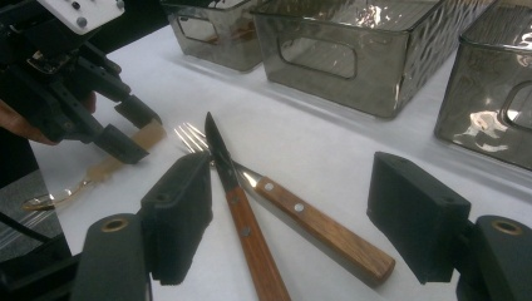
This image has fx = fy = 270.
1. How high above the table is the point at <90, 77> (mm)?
69
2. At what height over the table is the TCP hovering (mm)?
78
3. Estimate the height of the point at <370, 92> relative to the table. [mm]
26
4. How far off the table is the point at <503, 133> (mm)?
25
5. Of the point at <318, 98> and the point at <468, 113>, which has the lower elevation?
point at <318, 98>
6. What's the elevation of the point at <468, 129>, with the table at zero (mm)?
20
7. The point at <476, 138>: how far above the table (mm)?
16
